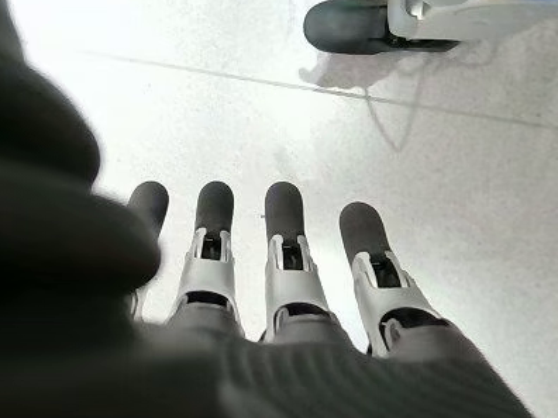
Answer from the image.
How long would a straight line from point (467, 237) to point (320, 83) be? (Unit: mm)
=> 253 millimetres
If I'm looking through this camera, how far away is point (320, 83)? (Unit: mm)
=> 529 millimetres
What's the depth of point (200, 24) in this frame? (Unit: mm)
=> 536 millimetres
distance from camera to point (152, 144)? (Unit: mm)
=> 591 millimetres
